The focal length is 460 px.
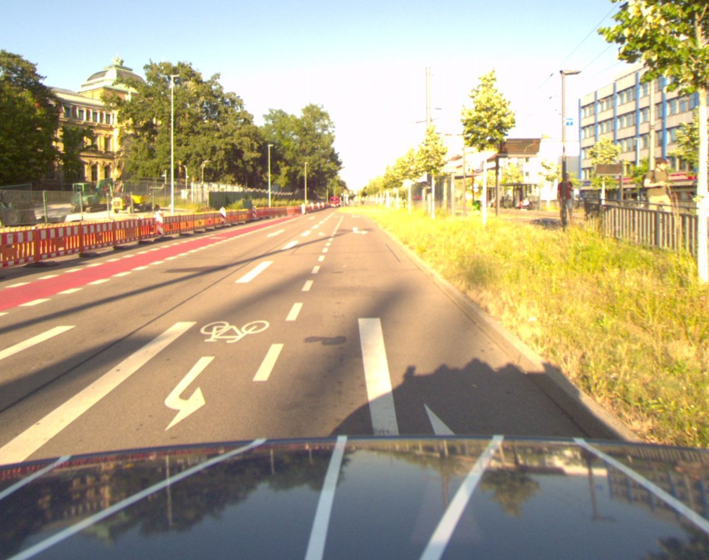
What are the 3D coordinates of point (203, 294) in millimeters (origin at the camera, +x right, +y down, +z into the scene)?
(-2824, 253, 8686)

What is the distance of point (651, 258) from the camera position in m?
8.79

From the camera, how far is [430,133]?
80.9 feet

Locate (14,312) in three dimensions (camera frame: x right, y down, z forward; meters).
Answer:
(-5.65, 0.52, 7.69)

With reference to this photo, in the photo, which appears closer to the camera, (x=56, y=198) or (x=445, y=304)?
(x=445, y=304)

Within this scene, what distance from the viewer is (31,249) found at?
12447mm

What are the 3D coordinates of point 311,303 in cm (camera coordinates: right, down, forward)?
(-71, 35, 760)

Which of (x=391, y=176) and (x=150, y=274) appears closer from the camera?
(x=150, y=274)

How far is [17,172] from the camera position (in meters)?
41.1

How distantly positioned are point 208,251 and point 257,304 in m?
9.19

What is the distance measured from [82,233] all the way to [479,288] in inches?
522

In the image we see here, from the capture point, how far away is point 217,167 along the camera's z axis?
66.3 m

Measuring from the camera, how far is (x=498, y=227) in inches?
610

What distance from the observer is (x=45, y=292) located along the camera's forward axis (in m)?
9.46

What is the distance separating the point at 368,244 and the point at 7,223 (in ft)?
69.0

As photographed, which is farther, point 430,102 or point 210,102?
point 210,102

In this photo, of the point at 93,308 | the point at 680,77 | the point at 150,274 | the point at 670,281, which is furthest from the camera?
the point at 150,274

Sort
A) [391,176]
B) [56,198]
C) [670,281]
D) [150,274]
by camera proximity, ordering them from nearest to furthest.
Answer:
1. [670,281]
2. [150,274]
3. [391,176]
4. [56,198]

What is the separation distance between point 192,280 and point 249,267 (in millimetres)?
1903

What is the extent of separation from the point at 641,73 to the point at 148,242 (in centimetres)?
2020

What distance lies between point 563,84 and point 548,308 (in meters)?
9.10

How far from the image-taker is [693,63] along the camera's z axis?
5397 millimetres

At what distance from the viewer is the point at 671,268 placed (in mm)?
8043
